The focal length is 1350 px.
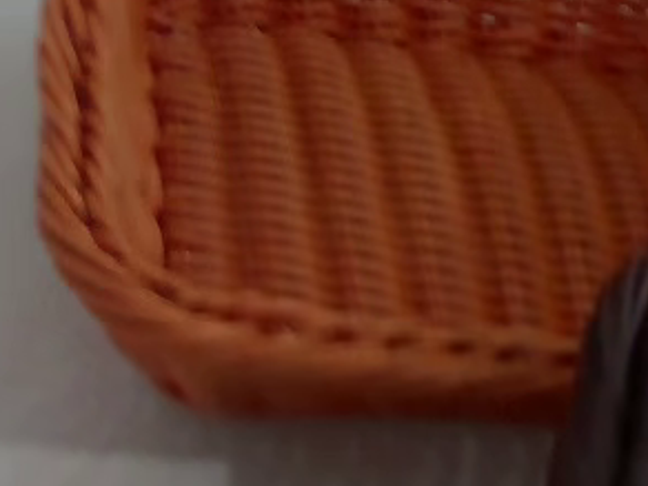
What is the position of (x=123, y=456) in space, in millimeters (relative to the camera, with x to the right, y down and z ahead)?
(-49, 52, 334)

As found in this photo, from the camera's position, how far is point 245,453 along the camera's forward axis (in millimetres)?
342

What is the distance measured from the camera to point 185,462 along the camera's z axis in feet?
1.105

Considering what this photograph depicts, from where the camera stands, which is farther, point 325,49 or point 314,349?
point 325,49

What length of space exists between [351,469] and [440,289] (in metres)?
0.054

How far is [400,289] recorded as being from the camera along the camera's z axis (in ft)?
1.191

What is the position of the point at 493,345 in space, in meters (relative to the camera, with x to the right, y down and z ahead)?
(0.035, 0.021, 0.283)

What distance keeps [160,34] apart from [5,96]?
0.159 feet

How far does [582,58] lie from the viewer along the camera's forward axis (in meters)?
0.435

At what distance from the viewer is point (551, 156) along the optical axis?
406 millimetres

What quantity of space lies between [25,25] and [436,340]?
18.6 cm

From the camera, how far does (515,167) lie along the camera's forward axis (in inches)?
15.69

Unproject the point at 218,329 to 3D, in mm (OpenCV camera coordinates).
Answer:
(-21, 17, 267)

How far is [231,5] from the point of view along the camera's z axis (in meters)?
0.407

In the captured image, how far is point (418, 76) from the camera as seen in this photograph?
0.412 m

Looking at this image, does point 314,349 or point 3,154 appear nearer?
point 314,349

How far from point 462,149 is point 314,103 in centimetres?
4.6

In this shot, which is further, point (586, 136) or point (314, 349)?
point (586, 136)

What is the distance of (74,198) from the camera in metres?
0.268

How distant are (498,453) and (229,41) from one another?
144 mm
